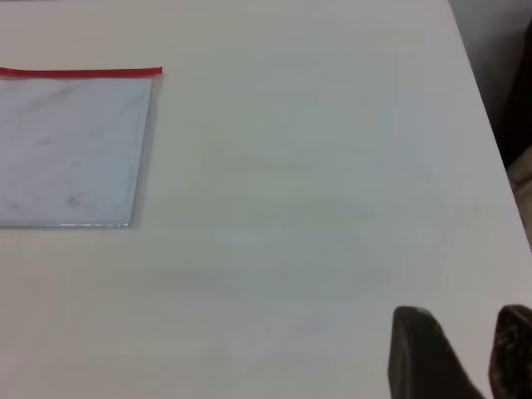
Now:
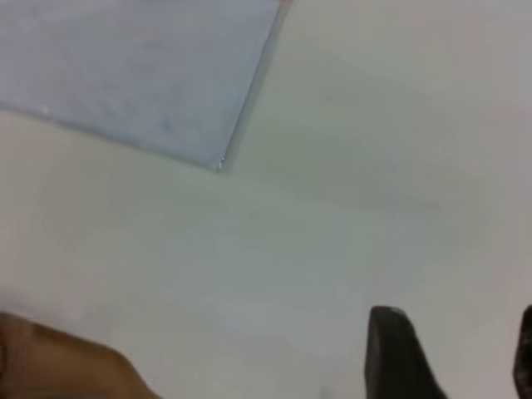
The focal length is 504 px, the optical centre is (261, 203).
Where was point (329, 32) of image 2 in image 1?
[197, 95]
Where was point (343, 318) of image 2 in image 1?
[273, 315]
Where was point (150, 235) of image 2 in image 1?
[78, 298]
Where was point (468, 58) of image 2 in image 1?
[313, 87]
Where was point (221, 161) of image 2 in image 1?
[130, 217]
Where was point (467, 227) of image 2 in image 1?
[352, 211]
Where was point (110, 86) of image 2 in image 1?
[12, 183]
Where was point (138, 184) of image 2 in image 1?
[56, 258]
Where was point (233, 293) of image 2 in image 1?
[168, 325]
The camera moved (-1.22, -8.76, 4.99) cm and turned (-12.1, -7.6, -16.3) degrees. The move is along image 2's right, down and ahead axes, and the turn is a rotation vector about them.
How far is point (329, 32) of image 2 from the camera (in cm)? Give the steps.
Same point in image 1: (197, 95)
Lens distortion: small
Corrected for the turn = (197, 95) rotated by (12.1, 7.6, 16.3) degrees = (312, -27)
Shift in y = -27 - 32 = -59 px
Pixels from centre = -27 - 203 = -230 px
Depth = (focal length * move down - pixels from centre * move ahead) / shift = (504 * (-8.76) - (-230) * 4.99) / (-59) = (-4415.04 - (-1147.7)) / (-59) = -3267.34 / (-59) = 55.4 cm
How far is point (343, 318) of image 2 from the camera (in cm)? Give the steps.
Same point in image 1: (273, 315)
Lens distortion: small
Corrected for the turn = (273, 315) rotated by (12.1, 7.6, 16.3) degrees = (322, 217)
Shift in y = 217 - 318 = -101 px
Pixels from centre = 217 - 203 = 14 px
Depth = (focal length * move down - pixels from centre * move ahead) / shift = (504 * (-8.76) - 14 * 4.99) / (-101) = (-4415.04 - 69.86) / (-101) = -4484.9 / (-101) = 44.4 cm
